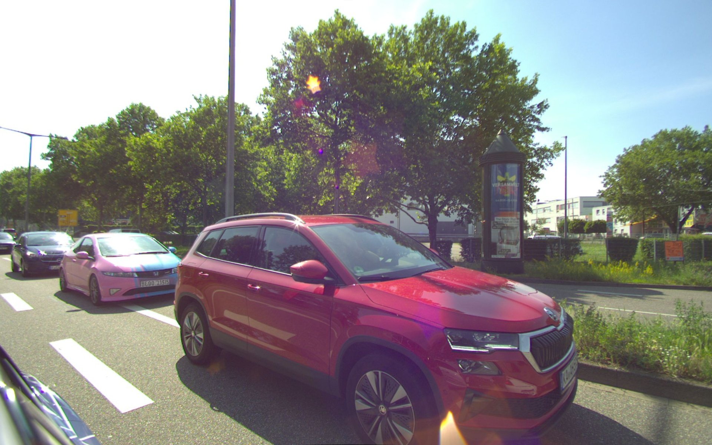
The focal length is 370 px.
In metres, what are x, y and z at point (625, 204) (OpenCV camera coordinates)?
(53.28, -3.07, 71.74)

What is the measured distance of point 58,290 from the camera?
30.5 ft

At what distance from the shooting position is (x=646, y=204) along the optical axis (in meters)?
70.2

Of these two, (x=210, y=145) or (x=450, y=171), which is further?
(x=210, y=145)

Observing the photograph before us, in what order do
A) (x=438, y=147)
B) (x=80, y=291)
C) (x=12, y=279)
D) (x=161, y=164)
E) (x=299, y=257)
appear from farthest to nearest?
(x=161, y=164)
(x=438, y=147)
(x=12, y=279)
(x=80, y=291)
(x=299, y=257)

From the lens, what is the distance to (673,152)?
216 ft

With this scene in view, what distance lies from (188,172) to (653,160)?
79.0 metres

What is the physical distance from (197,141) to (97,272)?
2464cm

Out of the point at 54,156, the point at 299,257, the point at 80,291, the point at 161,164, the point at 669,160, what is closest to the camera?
the point at 299,257

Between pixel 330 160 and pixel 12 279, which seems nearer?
pixel 12 279

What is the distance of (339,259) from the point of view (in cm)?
398

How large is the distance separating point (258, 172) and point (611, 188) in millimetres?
72674

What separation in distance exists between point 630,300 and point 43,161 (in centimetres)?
6002

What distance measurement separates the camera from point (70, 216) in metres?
62.4

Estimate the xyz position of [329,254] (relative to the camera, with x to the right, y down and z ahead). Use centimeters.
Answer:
(-22, 35, 394)

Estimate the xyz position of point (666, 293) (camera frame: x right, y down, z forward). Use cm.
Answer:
(821, 182, 962)

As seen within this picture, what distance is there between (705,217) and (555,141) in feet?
256

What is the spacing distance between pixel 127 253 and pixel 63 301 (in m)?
1.72

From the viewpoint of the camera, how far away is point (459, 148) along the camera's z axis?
21.4 m

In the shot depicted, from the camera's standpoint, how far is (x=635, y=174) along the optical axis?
67.9m

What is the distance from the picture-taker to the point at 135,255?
7.77 metres

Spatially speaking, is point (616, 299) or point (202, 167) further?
point (202, 167)

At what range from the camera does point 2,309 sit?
276 inches
